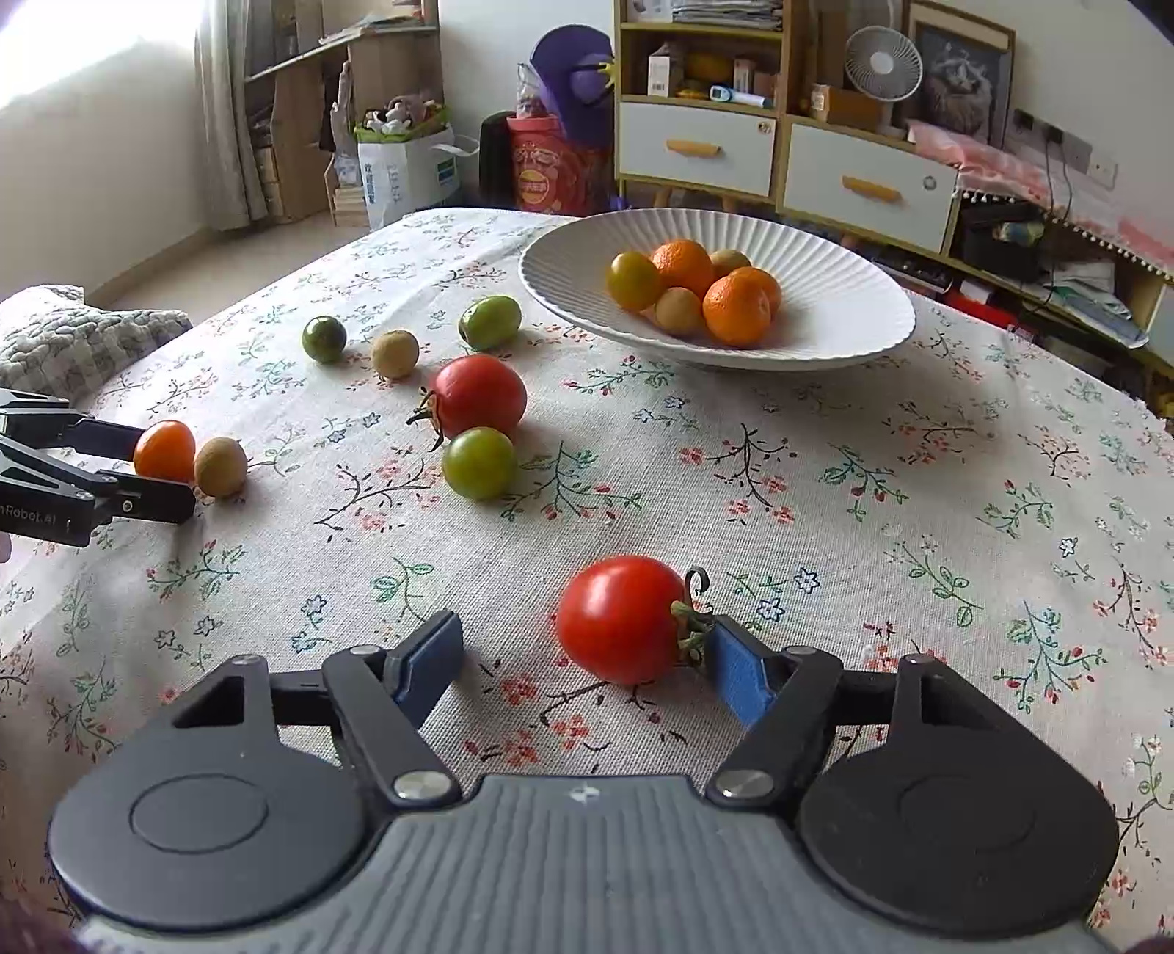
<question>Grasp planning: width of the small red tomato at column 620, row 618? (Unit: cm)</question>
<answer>3.3 cm</answer>
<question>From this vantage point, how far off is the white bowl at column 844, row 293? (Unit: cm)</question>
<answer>27.1 cm</answer>
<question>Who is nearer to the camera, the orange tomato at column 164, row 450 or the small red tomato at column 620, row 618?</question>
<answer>The small red tomato</answer>
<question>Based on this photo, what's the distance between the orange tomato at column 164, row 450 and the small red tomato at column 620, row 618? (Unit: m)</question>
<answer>0.224 m</answer>
